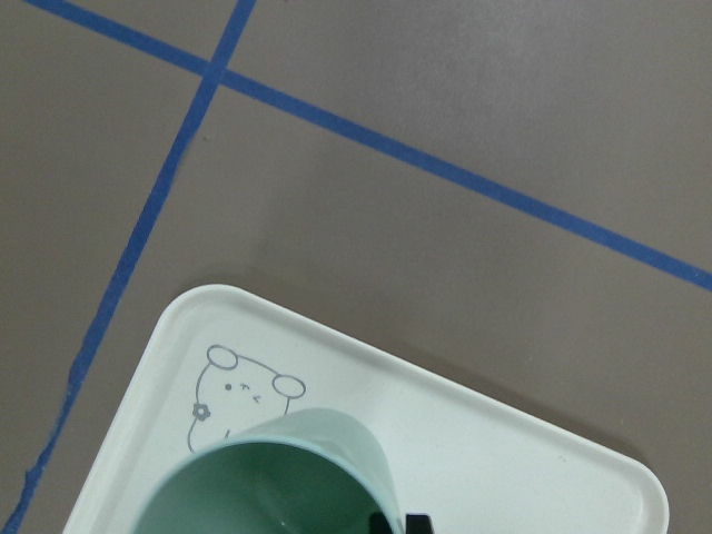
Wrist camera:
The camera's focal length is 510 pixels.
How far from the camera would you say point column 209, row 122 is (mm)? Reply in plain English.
Relative to the camera, point column 209, row 122 sits at a depth of 301 mm.
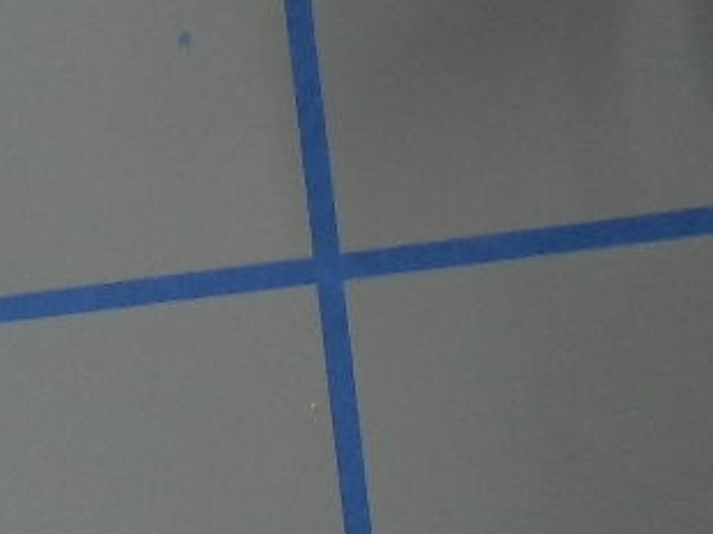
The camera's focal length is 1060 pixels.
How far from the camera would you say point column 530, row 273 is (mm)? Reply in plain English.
Relative to the camera, point column 530, row 273 sits at a depth of 399 mm.
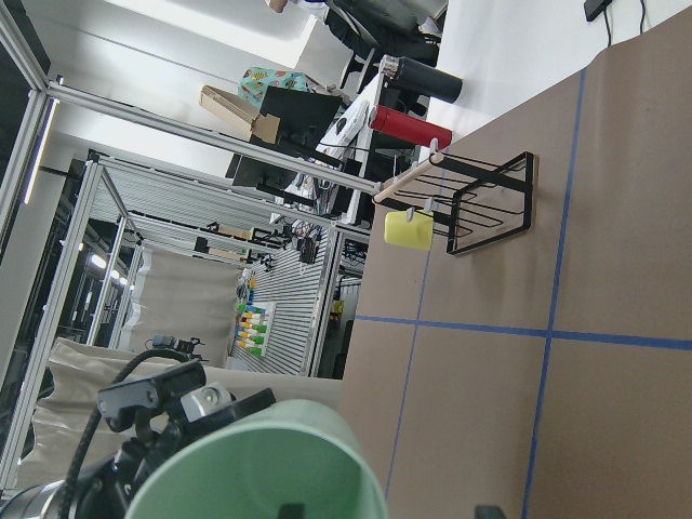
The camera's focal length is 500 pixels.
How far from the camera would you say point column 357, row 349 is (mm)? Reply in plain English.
Relative to the camera, point column 357, row 349 sits at a depth of 1378 mm.
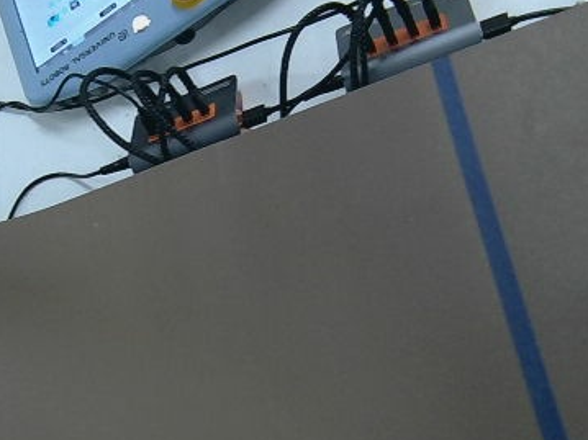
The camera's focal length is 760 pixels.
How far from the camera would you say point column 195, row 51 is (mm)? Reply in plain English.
Relative to the camera, point column 195, row 51 sits at a depth of 632 mm.
